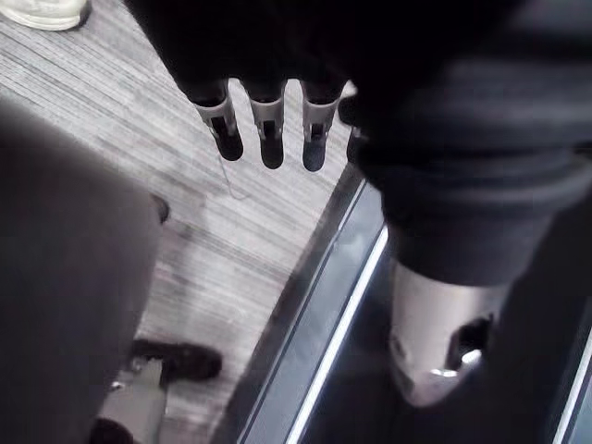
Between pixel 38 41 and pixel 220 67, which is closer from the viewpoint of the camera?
pixel 220 67

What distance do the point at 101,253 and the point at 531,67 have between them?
0.15 meters

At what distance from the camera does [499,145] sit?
0.05 meters

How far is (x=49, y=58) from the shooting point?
47.6 centimetres

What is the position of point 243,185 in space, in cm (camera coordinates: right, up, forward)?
(-13.1, 9.7, 60.8)

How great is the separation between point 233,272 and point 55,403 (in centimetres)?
51.2

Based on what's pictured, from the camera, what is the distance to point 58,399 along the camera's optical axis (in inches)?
3.96

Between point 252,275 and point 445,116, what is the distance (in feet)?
1.97

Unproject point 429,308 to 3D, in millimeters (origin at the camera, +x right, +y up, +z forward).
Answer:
(35, -22, 77)

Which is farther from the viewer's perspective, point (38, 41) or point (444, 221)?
point (38, 41)

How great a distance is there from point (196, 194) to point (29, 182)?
1.627ft

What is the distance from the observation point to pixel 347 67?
61 mm

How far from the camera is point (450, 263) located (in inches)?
2.70

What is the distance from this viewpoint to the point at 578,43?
4.2 cm

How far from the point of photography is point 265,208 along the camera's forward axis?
62.8 centimetres

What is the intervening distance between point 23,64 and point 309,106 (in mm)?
621

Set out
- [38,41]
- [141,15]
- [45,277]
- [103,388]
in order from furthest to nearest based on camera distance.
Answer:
[38,41] > [103,388] > [45,277] > [141,15]

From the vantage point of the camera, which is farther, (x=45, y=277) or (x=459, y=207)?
(x=45, y=277)

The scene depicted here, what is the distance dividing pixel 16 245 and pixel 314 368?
532 mm

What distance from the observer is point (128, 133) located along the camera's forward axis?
0.52 meters

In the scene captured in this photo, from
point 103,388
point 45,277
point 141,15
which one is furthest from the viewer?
point 103,388

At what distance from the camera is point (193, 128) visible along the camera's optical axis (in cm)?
56.5

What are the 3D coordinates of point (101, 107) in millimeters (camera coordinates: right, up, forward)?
(-368, 222, 507)
